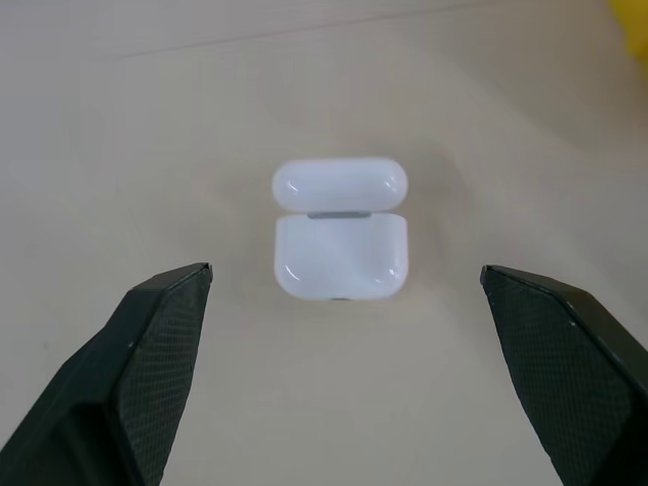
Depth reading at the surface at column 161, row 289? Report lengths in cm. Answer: That's 7.5 cm.
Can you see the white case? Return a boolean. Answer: True
